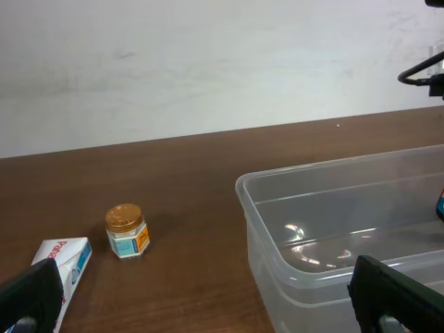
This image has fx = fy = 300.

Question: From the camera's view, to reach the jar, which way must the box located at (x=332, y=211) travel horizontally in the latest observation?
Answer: Left

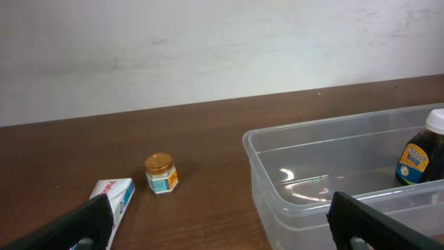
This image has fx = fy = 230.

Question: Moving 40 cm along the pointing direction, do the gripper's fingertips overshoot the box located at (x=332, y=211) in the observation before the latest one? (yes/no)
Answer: Yes

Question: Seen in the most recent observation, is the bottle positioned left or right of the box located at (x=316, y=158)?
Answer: Right

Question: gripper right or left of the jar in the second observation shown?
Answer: Right

